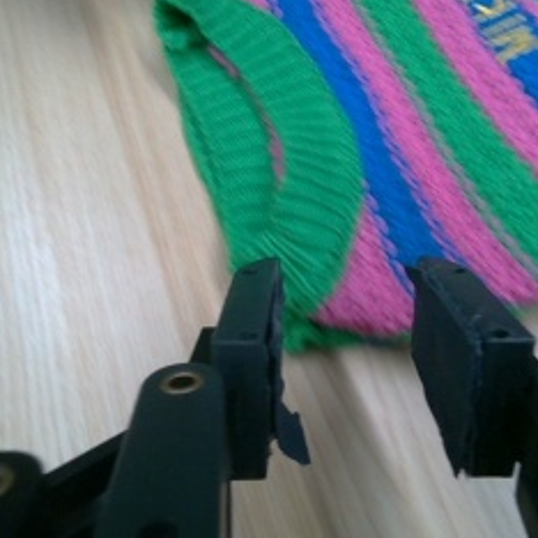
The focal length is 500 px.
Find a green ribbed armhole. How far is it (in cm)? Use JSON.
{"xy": [288, 217], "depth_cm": 13.7}
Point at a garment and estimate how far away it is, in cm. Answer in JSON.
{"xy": [417, 127], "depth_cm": 16.2}
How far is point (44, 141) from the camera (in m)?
0.164
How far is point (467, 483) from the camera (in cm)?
12.5
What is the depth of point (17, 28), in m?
0.186
